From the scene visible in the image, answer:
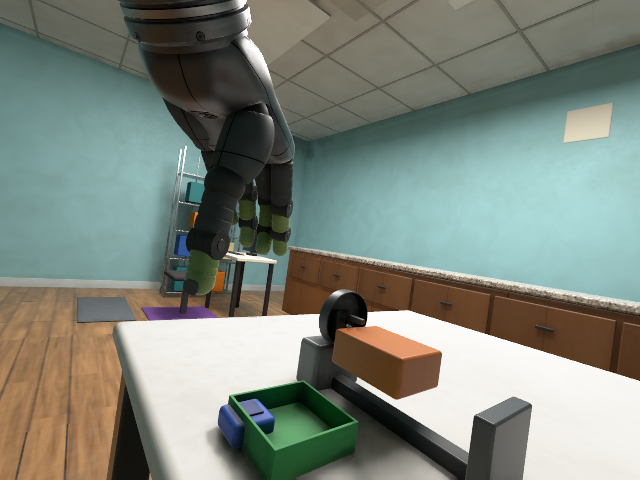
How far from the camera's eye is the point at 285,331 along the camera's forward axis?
76.1 cm

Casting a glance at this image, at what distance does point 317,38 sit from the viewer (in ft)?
9.936

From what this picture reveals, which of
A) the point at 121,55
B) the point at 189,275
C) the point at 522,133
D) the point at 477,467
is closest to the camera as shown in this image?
the point at 189,275

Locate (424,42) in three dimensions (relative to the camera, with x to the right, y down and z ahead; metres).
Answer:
(0.963, -1.819, 2.876)

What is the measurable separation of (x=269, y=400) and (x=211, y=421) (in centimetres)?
7.0

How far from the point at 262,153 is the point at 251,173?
0.013 metres

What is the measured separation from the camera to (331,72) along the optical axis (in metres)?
3.591

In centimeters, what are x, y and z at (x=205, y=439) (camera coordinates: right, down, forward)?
(-12.2, 21.3, 33.3)

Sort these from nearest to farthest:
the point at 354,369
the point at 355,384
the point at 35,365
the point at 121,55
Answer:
the point at 354,369
the point at 355,384
the point at 35,365
the point at 121,55

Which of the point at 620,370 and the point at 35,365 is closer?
the point at 620,370

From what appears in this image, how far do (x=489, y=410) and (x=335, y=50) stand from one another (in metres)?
3.545

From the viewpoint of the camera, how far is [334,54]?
10.646 ft

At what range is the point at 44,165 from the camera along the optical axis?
12.571 feet

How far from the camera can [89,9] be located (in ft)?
10.069

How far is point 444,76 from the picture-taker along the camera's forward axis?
336.3 centimetres

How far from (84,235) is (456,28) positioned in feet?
15.877

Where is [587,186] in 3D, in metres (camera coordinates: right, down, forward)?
(2.310, -0.462, 2.695)

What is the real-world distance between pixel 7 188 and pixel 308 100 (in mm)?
3818

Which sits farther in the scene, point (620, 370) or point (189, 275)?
point (620, 370)

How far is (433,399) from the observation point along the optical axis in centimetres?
50.4

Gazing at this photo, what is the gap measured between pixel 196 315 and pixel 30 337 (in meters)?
1.382

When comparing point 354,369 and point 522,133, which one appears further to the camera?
point 522,133

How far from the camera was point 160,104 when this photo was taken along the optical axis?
4549 millimetres
